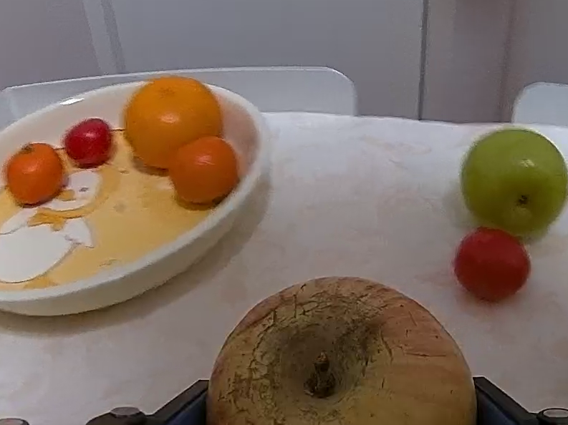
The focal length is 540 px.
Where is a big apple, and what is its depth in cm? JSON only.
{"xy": [343, 406], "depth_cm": 11.3}
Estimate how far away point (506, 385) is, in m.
0.20
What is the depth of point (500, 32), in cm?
108.3
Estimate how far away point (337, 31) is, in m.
1.13
